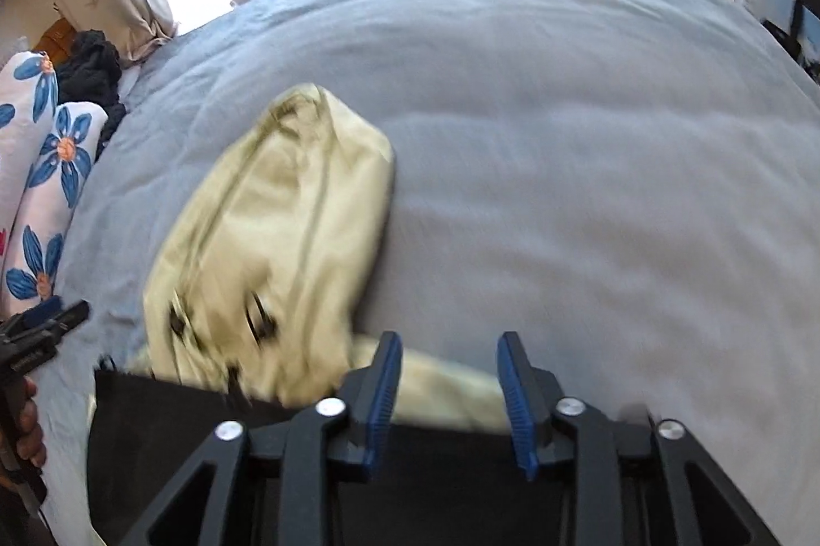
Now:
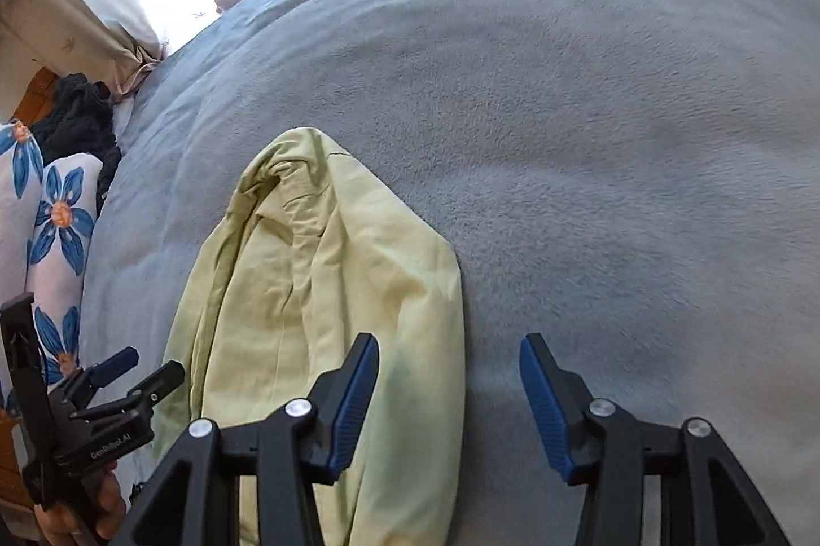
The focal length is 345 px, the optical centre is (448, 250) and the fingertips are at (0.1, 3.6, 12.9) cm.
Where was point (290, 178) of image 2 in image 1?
[305, 109]
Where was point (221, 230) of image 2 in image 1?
[247, 139]
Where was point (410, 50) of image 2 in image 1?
[387, 52]
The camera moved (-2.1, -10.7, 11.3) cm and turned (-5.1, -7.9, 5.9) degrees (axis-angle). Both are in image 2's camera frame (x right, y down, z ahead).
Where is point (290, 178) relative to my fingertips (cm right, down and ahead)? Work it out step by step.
Match in image 1: (305, 109)
Lens distortion: too large to triangulate
Depth by eye: about 17.7 cm
Right of the camera: about -8.9 cm
Down from the camera: about -4.1 cm
From the fingertips = (right, down, depth) - fingertips = (-8.9, -4.1, 17.7) - (0.1, 3.6, 12.9) = (-9.0, -7.7, 4.8) cm
Between the fingers? no
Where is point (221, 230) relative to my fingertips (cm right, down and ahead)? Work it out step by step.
Match in image 1: (247, 139)
Lens distortion: too large to triangulate
Depth by eye: about 19.1 cm
Right of the camera: about -14.9 cm
Down from the camera: about -1.3 cm
From the fingertips = (right, down, depth) - fingertips = (-14.9, -1.3, 19.1) - (0.1, 3.6, 12.9) = (-15.0, -4.9, 6.2) cm
Between the fingers? no
